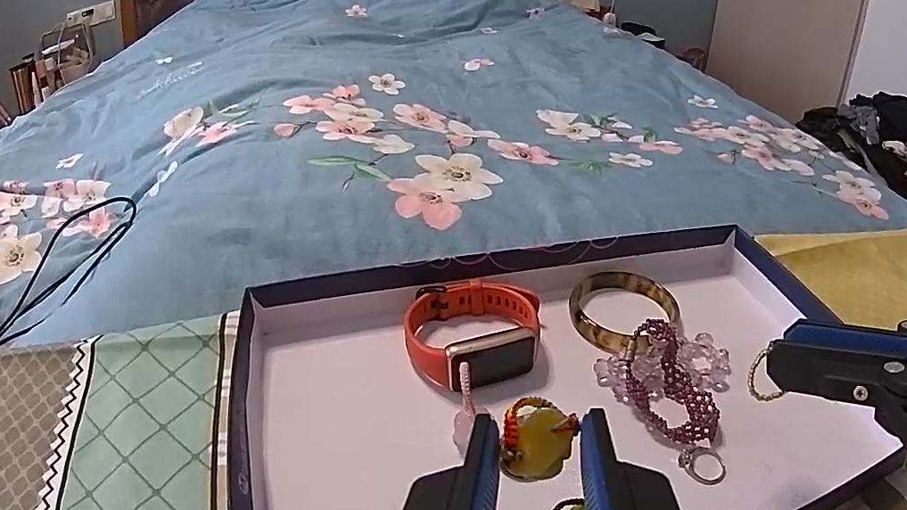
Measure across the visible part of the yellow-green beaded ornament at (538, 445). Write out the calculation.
Actual size ≈ 2.0 cm
Edges: (535, 481), (542, 399)
Size in pixels = √((542 − 535)² + (481 − 399)²) = 82 px
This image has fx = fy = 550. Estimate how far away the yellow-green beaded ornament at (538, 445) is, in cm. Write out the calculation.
Depth = focal length × actual size / size in pixels = 550 × 2.0 / 82 = 13.4 cm
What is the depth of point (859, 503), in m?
0.210
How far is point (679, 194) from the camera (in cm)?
62.1
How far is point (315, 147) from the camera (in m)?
0.545
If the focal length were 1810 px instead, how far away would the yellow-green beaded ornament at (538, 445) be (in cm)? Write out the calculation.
Depth = focal length × actual size / size in pixels = 1810 × 2.0 / 82 = 44.1 cm
